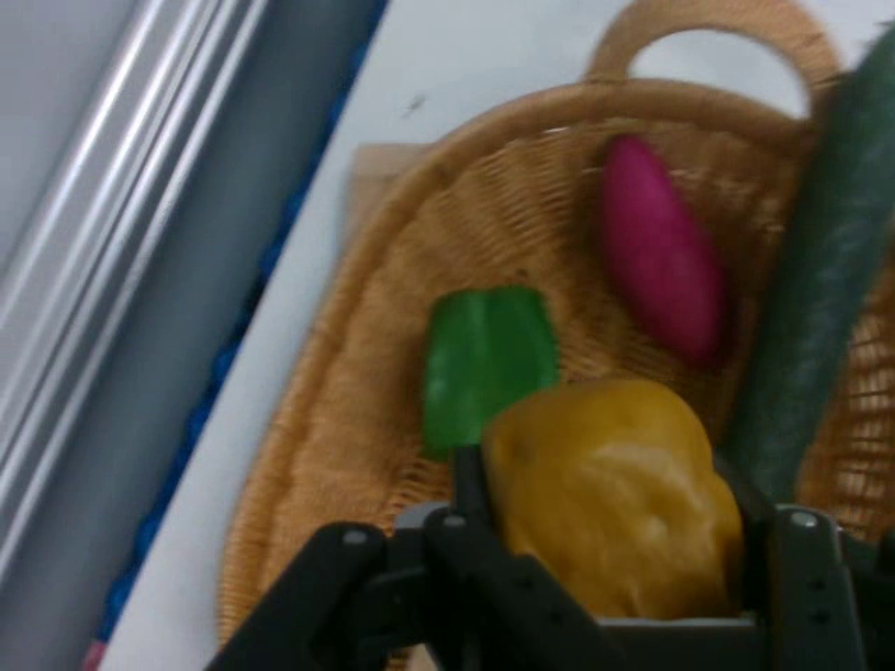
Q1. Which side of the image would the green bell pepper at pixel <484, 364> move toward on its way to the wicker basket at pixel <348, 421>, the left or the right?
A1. Left

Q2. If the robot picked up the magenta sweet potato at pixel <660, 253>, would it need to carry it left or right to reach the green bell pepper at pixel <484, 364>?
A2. Left

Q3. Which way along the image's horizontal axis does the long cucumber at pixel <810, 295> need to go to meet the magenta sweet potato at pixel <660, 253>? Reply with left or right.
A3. Left

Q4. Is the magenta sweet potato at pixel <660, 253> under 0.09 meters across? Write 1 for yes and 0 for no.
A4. 1

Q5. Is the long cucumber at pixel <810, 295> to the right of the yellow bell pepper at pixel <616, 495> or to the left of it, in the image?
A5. Right

